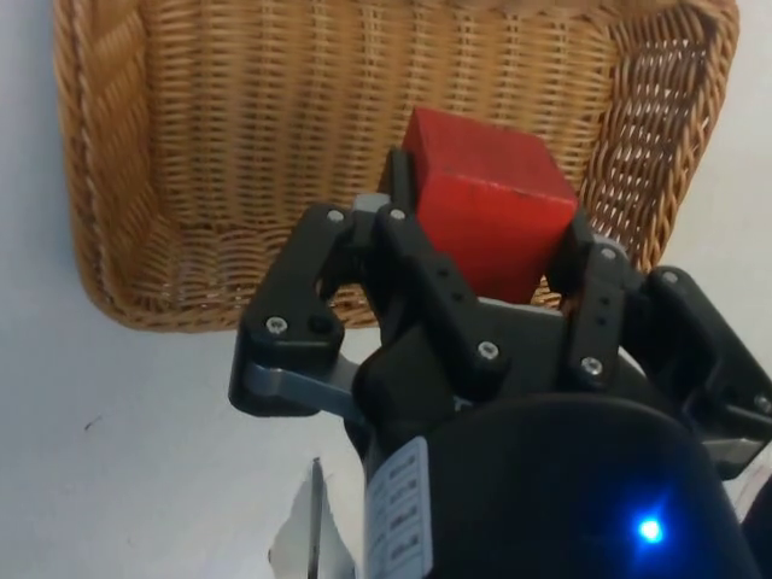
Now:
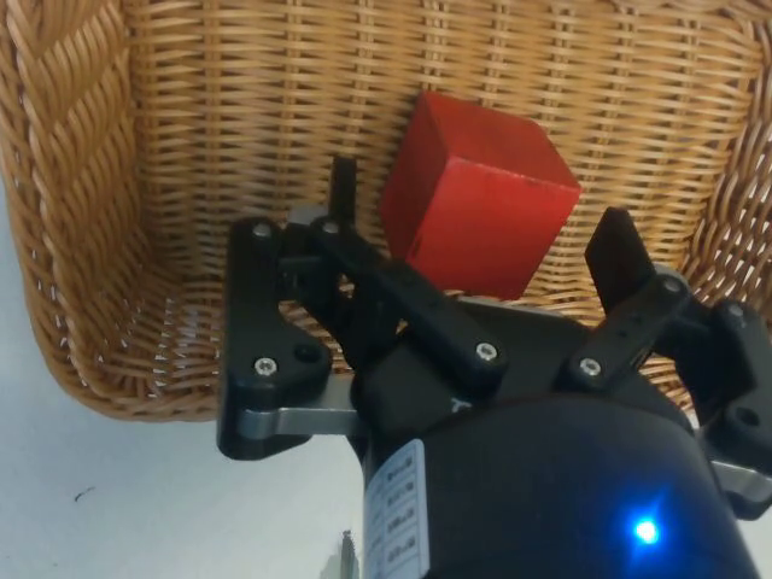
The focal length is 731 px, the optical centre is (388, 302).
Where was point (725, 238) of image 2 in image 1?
[602, 191]
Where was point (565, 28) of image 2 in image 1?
[468, 30]
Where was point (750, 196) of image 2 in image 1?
[618, 157]
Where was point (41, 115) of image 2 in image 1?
[92, 88]
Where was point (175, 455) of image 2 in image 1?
[172, 385]
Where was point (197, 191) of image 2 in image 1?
[194, 155]
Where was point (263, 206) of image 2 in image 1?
[244, 167]
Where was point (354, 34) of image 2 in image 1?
[311, 35]
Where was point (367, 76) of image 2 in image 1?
[322, 66]
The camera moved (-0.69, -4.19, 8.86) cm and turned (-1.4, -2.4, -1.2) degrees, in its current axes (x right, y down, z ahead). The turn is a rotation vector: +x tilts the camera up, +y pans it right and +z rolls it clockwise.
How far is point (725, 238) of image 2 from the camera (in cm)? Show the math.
Match in image 1: (602, 191)
Lens distortion: small
With the camera's turn undone = (602, 191) rotated by (1.4, 2.4, 1.2) degrees = (639, 176)
Parallax in x = 639 - 725 = -86 px
Pixels from centre = 639 - 388 = 251 px
Depth = (focal length * move right - pixels from centre * move ahead) / parallax = (731 * (-0.69) - 251 * 8.86) / (-86) = (-504.39 - 2223.86) / (-86) = -2728.25 / (-86) = 31.7 cm
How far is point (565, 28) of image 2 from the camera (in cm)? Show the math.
Match in image 1: (468, 30)
Lens distortion: small
With the camera's turn undone = (468, 30) rotated by (1.4, 2.4, 1.2) degrees = (506, 10)
Parallax in x = 506 - 565 = -59 px
Pixels from centre = 506 - 388 = 118 px
Depth = (focal length * move right - pixels from centre * move ahead) / parallax = (731 * (-0.69) - 118 * 8.86) / (-59) = (-504.39 - 1045.48) / (-59) = -1549.87 / (-59) = 26.3 cm
